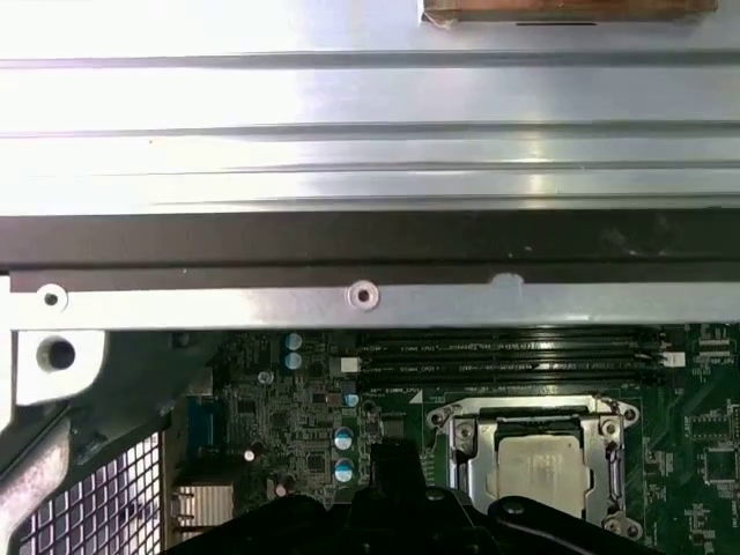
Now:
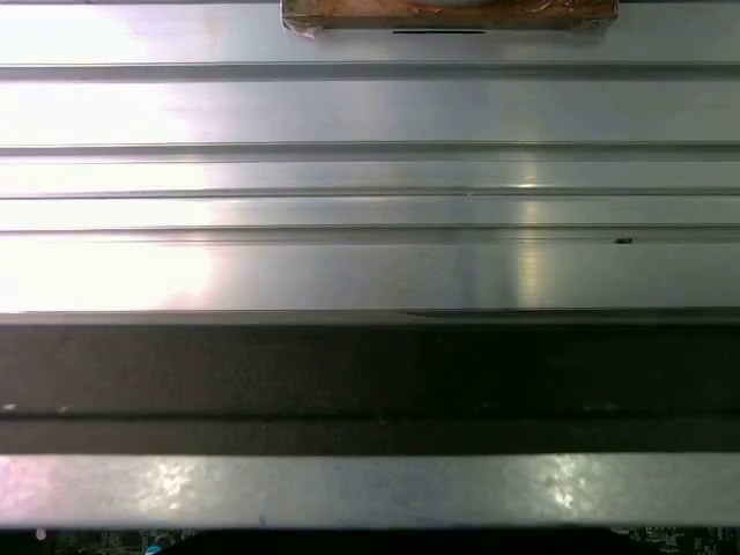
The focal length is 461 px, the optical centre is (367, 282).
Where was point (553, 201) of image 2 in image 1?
[651, 173]
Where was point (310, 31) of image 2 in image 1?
[447, 24]
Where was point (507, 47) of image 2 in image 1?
[615, 38]
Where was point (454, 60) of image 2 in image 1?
[570, 49]
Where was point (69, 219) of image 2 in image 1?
[232, 189]
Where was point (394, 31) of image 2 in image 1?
[518, 23]
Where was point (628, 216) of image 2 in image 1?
[715, 186]
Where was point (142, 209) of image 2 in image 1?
[296, 181]
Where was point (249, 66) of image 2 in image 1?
[391, 54]
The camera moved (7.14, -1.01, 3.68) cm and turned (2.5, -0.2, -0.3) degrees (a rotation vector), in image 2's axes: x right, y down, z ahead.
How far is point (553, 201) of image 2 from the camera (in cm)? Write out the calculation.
Match in image 1: (651, 173)
Lens distortion: small
With the camera's turn undone = (651, 173) rotated by (-2.5, 0.2, 0.3) degrees = (651, 195)
Shift in x = 651 - 553 = 98 px
Pixels from centre = 651 - 367 = 284 px
Depth = (focal length · move right - pixels from centre · move ahead) / shift = (461 · 7.14 - 284 · 3.68) / 98 = (3291.54 - 1045.12) / 98 = 2246.42 / 98 = 22.9 cm
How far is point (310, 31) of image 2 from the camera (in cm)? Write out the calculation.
Match in image 1: (447, 24)
Lens distortion: small
With the camera's turn undone = (447, 24) rotated by (-2.5, 0.2, 0.3) degrees = (448, 50)
Shift in x = 448 - 310 = 138 px
Pixels from centre = 448 - 367 = 81 px
Depth = (focal length · move right - pixels from centre · move ahead) / shift = (461 · 7.14 - 81 · 3.68) / 138 = (3291.54 - 298.08) / 138 = 2993.46 / 138 = 21.7 cm
